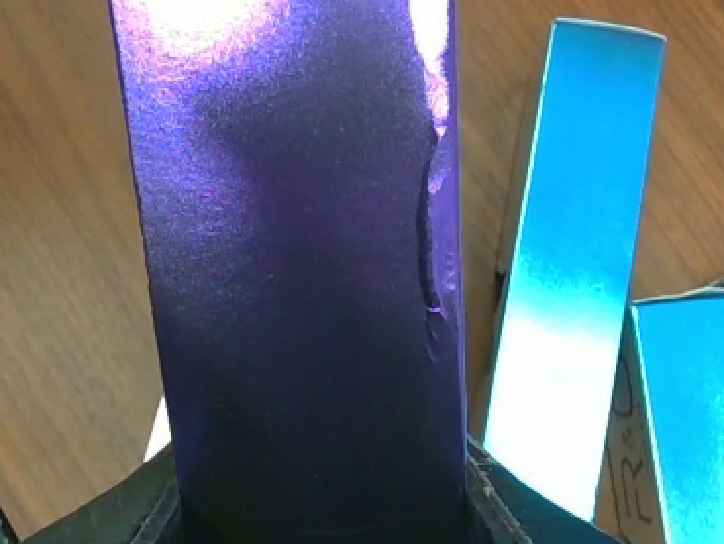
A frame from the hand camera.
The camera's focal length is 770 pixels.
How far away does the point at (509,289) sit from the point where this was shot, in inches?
Depth: 10.3in.
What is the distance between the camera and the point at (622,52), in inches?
Looks like 10.9in.
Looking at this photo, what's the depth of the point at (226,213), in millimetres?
That's 99mm.
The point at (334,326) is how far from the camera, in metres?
That's 0.101m.
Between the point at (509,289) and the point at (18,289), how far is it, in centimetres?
Approximately 18.9cm.
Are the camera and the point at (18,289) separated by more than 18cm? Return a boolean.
true
